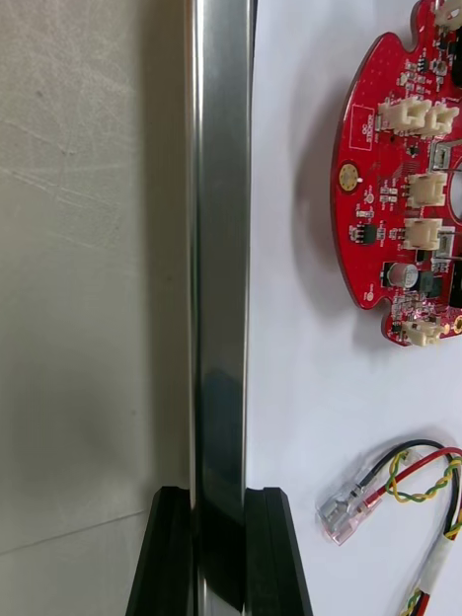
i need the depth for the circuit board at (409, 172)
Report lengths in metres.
About 0.116 m.
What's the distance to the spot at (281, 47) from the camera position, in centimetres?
About 10.6 cm.
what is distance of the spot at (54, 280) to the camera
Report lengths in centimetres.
About 9.0 cm.
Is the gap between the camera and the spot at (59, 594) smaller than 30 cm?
Yes.
